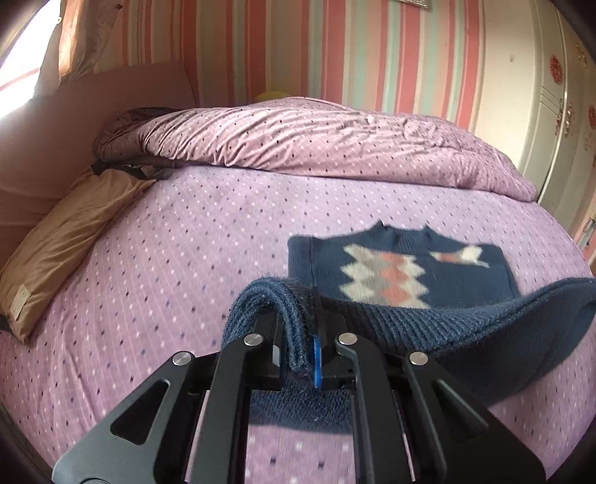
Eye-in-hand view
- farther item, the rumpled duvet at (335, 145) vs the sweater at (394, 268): rumpled duvet
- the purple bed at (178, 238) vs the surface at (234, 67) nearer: purple bed at (178, 238)
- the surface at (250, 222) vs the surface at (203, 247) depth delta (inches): 2.7
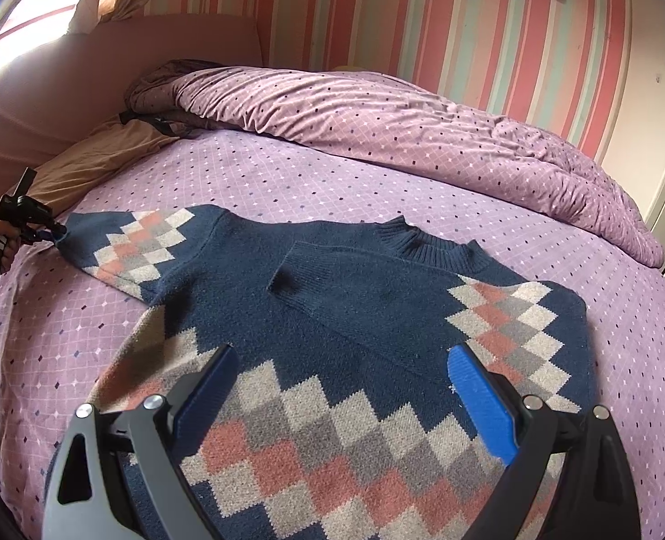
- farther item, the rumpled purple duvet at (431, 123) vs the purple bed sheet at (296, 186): rumpled purple duvet
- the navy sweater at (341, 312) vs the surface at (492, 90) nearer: navy sweater at (341, 312)
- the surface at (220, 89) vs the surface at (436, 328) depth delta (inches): 14.8
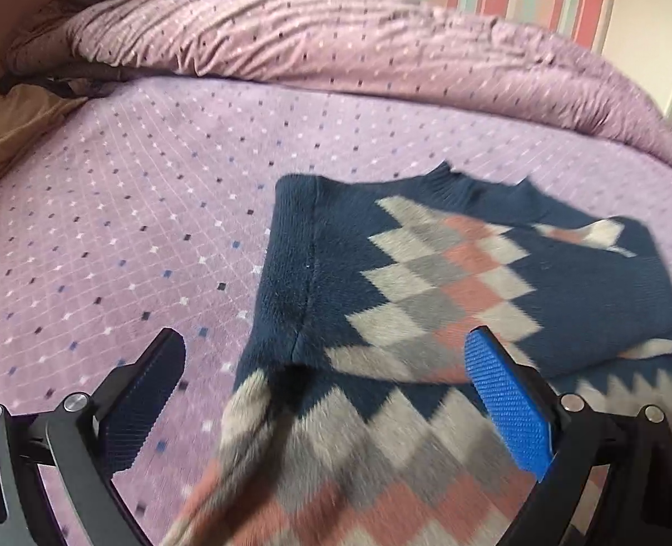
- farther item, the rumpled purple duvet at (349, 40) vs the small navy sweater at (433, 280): rumpled purple duvet
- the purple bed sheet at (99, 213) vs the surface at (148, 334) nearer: surface at (148, 334)
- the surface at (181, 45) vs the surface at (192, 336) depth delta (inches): 10.2
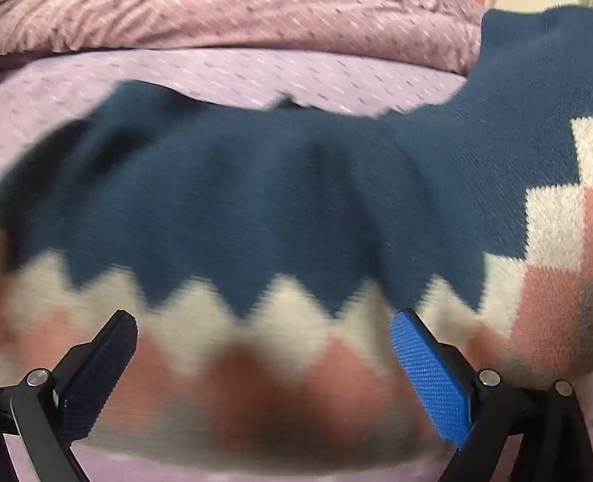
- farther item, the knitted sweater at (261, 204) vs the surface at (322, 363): knitted sweater at (261, 204)
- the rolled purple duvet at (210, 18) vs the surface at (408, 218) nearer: surface at (408, 218)
